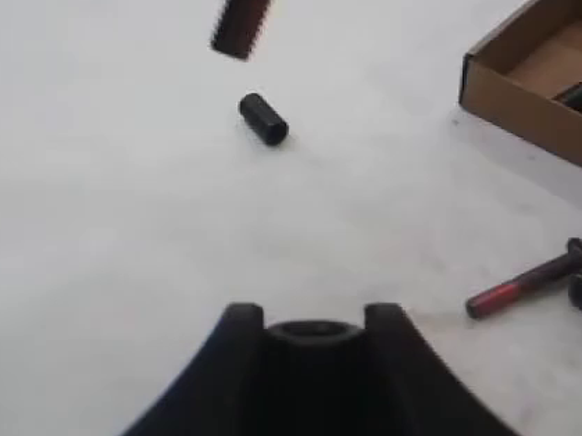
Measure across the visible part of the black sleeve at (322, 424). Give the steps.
Physical size ≈ 1.6 cm
Edge pixels: (263, 424), (364, 424)
Apparent size = 364 − 263 = 101 px
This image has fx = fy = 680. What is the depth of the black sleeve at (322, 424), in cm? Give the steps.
Distance = focal length × physical size ÷ apparent size = 680 × 1.6 ÷ 101 = 10.8 cm
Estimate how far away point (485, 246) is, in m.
0.36
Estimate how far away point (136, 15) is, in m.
0.53
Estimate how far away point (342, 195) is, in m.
0.39
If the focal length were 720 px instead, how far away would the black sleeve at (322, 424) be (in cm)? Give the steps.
Distance = focal length × physical size ÷ apparent size = 720 × 1.6 ÷ 101 = 11.4 cm
